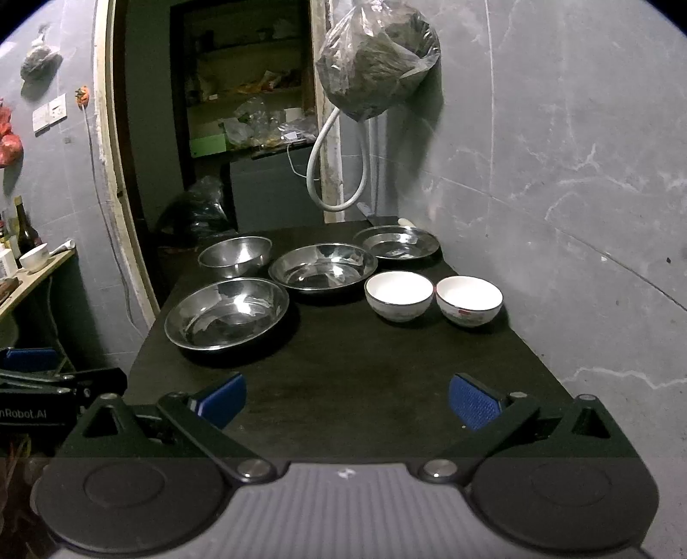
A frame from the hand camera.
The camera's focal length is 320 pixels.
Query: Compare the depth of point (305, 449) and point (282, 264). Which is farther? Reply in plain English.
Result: Point (282, 264) is further away.
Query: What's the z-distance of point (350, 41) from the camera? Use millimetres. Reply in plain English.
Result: Around 410mm.
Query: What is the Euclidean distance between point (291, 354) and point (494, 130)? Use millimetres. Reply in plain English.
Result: Roughly 364mm in a straight line.
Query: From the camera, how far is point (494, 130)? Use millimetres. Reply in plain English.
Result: Point (494, 130) sits about 326mm away.
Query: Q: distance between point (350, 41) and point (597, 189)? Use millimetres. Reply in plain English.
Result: Straight line: 451mm.
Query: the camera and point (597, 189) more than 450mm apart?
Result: no
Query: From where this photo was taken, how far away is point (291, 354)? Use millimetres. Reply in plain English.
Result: Close to 346mm.
